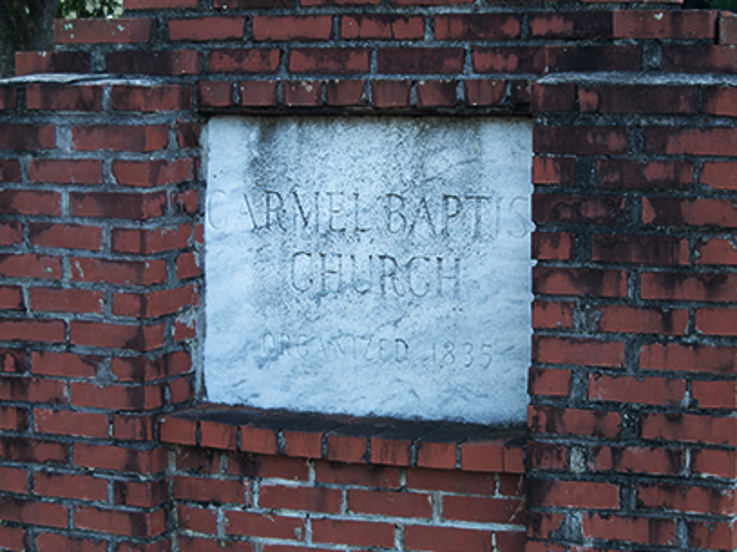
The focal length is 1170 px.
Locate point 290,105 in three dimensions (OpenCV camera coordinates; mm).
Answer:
(-190, -415, 2866)

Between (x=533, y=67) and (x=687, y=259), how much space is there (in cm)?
58

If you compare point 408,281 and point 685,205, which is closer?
point 685,205

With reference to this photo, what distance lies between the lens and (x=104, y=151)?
9.57 ft

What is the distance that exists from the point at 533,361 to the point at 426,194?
52 centimetres

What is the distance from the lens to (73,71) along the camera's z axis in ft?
10.1

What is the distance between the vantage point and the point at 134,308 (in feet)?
9.45

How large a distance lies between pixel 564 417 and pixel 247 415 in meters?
0.86

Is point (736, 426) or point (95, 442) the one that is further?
point (95, 442)

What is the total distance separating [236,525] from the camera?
2.98 meters

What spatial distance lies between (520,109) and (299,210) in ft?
2.07

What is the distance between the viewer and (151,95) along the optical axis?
2.89 meters

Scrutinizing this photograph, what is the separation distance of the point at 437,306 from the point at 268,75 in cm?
71

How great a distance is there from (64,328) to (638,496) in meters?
1.47

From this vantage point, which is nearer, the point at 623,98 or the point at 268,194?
the point at 623,98

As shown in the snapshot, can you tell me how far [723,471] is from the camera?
2469mm

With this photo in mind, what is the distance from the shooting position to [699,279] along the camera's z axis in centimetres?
246

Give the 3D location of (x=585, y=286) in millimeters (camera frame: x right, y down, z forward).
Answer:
(473, 24, 2539)

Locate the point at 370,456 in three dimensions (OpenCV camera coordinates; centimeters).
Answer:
(0, 43, 278)

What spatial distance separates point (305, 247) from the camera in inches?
118

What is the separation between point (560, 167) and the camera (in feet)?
8.36
